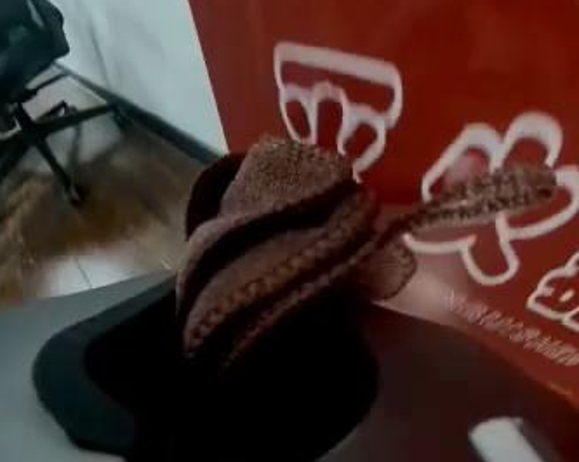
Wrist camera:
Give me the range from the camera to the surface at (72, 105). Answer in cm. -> 76.0
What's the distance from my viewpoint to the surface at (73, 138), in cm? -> 68.7
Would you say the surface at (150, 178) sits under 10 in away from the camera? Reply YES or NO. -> NO
